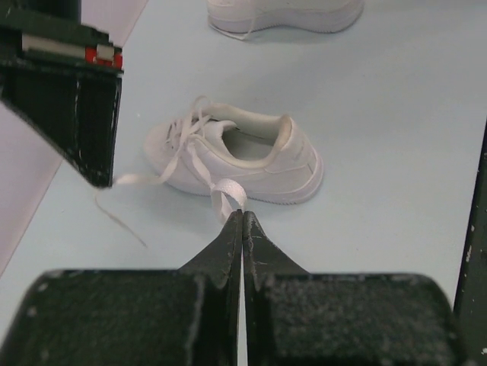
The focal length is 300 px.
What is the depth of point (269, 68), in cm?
46.1
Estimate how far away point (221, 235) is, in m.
0.11
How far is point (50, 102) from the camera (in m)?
0.18
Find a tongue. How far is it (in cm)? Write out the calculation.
Position in the image: (214, 129)
Endpoints: (215, 147), (221, 121)
Span in pixels = sqrt((221 - 215)^2 + (147 - 121)^2) = 27 px
Real span: about 2.9 cm
Depth = focal length * real span / span in pixels = 300 * 2.9 / 27 = 32.2 cm
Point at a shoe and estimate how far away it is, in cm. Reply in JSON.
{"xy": [229, 15], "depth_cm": 49.9}
